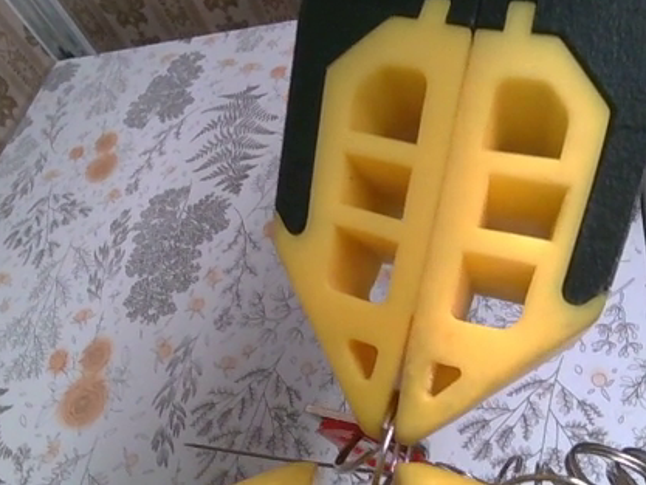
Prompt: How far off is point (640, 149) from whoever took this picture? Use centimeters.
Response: 7.6 centimeters

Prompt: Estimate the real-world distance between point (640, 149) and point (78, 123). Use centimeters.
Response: 76.4 centimeters

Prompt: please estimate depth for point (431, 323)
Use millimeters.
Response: 89 millimeters

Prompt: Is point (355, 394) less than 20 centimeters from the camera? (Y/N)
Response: Y

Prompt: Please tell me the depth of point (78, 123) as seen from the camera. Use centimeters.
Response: 74.8 centimeters

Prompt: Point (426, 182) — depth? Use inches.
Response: 3.4 inches

